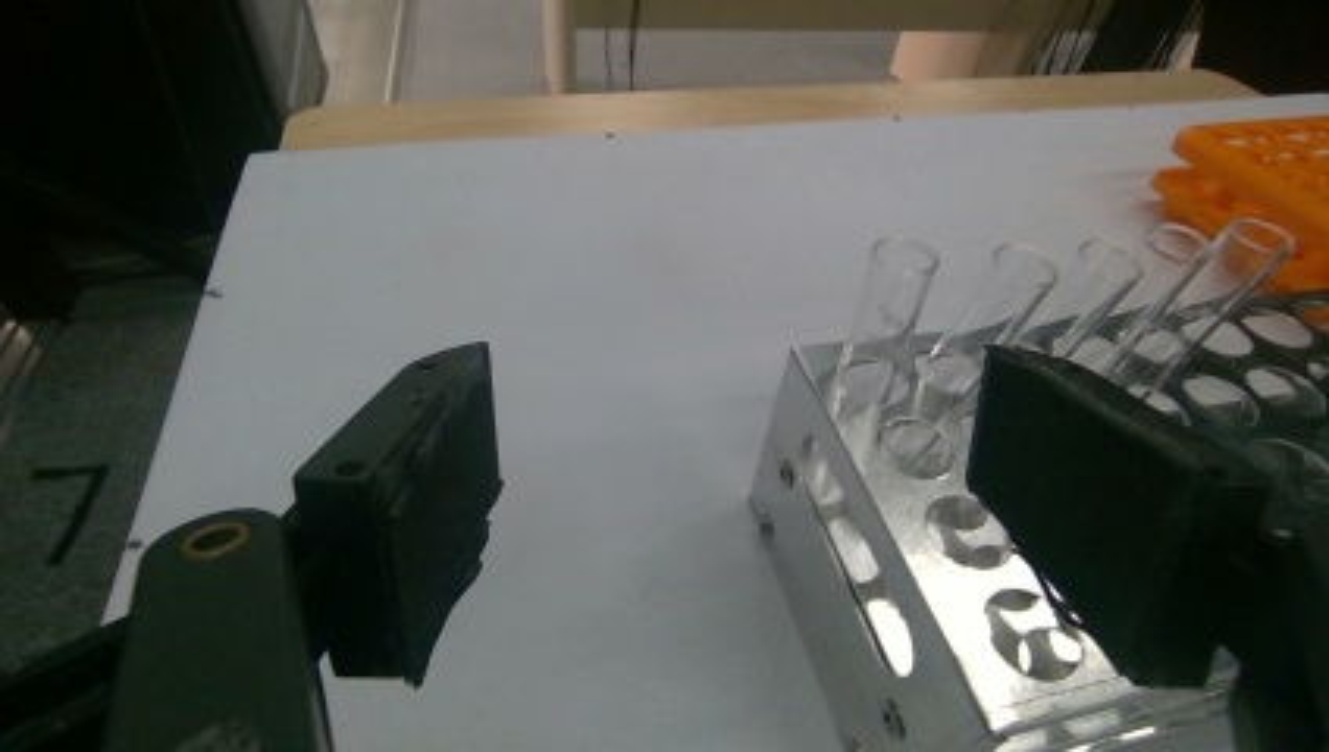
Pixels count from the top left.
Q: What is the length of the test tube at pixel (901, 258) at its widest or tallest, whichever is longer?
a. 8 cm
b. 4 cm
c. 2 cm
A: b
Q: Would the test tube at pixel (901, 258) make it through a 3 cm-wide passage?
a. Yes
b. No
A: a
